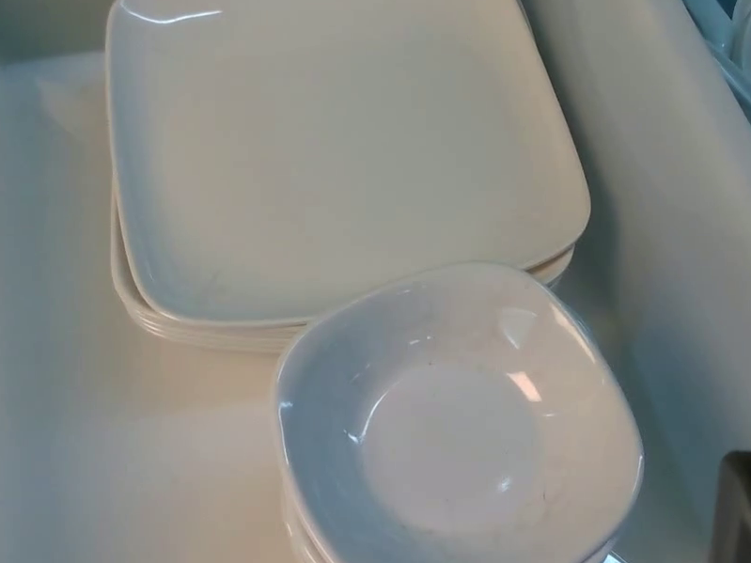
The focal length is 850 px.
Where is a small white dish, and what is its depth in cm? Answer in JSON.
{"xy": [461, 454], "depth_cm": 33.0}
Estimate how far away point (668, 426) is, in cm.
44.2
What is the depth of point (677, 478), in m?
0.435
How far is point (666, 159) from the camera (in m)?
0.402
